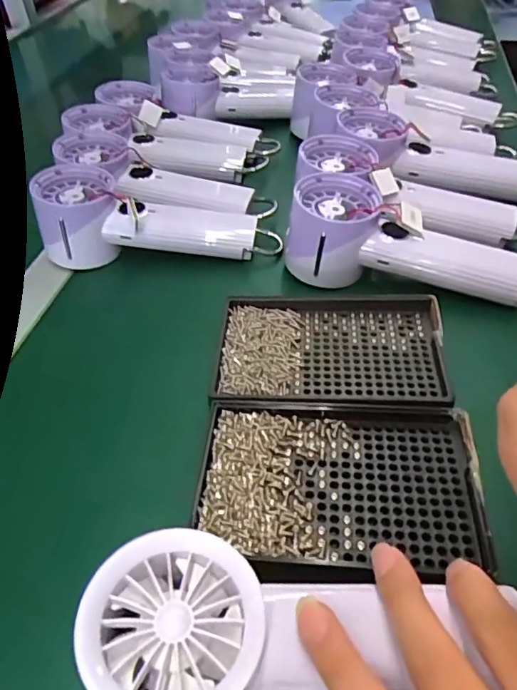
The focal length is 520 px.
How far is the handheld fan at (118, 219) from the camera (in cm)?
41.5
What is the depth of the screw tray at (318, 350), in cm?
32.4
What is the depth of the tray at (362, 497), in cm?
26.0
